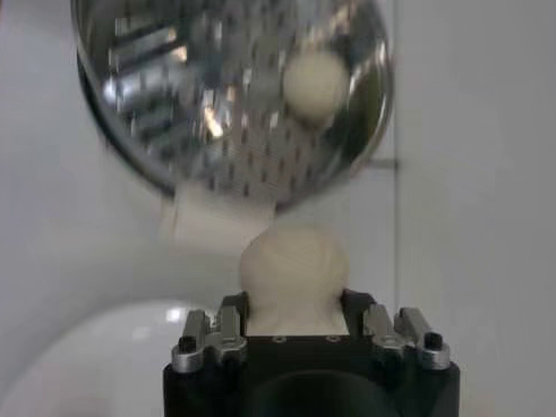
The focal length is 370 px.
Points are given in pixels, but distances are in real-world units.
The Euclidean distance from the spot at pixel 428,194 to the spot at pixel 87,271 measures 499 millimetres.
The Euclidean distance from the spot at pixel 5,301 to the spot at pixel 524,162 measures 631 millimetres.
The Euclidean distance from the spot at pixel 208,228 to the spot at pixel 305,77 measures 200 millimetres.
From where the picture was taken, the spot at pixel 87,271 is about 441 millimetres away.
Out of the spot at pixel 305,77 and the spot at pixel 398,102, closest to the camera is the spot at pixel 305,77.
